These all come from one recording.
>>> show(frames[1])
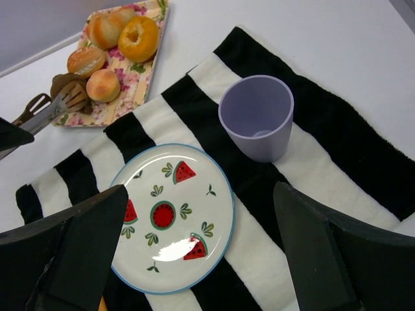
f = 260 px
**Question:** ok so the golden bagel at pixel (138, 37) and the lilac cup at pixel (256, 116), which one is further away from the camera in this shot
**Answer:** the golden bagel

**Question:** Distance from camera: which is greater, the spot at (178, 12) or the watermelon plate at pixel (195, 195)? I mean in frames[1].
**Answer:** the spot at (178, 12)

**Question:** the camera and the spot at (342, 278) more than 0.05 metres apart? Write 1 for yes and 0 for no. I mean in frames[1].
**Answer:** 1

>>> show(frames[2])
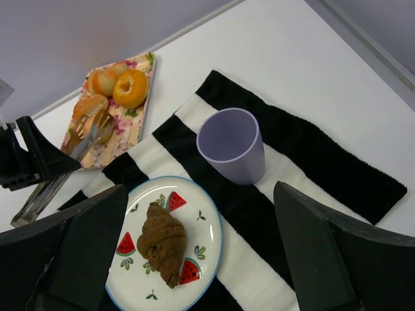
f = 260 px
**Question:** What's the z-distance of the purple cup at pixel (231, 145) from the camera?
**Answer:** 0.372 metres

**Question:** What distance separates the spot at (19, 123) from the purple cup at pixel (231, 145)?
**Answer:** 0.308 metres

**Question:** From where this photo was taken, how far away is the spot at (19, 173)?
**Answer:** 0.348 metres

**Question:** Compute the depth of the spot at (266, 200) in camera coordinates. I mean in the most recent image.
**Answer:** 0.355 metres

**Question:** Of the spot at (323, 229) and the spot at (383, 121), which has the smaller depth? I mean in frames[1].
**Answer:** the spot at (323, 229)

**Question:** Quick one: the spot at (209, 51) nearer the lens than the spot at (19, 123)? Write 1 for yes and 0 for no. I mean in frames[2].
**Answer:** 0

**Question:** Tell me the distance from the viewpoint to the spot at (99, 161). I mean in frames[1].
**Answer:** 0.438 metres

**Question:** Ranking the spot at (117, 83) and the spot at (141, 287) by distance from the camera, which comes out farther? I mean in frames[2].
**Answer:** the spot at (117, 83)

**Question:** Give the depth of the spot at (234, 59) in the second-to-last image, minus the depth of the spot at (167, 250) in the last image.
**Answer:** 0.078 metres

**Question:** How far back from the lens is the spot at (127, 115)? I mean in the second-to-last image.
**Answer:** 0.426 metres

